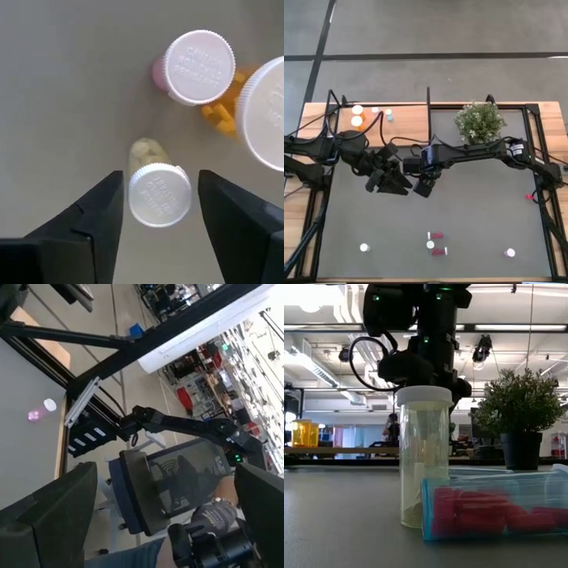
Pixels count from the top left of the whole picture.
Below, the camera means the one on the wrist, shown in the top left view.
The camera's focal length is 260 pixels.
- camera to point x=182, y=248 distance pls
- 7.1 in
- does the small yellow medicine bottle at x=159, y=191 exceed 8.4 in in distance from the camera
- no
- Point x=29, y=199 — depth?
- 6.4 in
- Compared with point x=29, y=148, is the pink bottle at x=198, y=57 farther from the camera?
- no
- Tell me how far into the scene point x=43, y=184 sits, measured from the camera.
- 6.4 in
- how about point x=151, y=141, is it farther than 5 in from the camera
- yes
